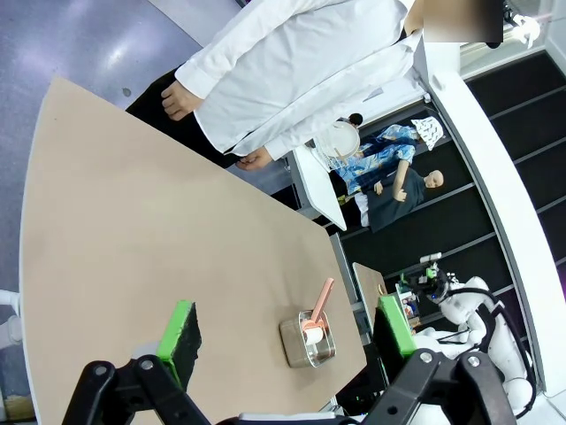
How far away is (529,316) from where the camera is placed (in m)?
2.29

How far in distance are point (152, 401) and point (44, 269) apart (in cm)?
28.3

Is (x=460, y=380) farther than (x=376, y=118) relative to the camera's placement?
No

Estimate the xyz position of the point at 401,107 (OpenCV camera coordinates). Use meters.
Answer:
(1.377, -1.265, 3.385)

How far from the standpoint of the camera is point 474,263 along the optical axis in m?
2.77

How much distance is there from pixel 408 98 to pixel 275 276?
330.5 cm

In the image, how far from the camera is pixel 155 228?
456mm

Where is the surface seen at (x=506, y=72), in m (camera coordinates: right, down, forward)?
(2.495, -1.618, 2.701)

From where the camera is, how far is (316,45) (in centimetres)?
63.8

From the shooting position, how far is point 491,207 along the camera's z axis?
8.827 feet

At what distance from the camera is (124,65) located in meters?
1.80

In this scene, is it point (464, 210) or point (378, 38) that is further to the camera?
point (464, 210)

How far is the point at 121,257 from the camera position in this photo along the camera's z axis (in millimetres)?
379

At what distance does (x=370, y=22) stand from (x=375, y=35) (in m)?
0.04

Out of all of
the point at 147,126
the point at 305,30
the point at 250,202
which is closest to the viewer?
the point at 147,126

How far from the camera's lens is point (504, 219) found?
2.58 meters

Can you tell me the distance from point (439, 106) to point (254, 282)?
3.32 meters

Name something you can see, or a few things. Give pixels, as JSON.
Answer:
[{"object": "pan", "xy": [309, 340]}]
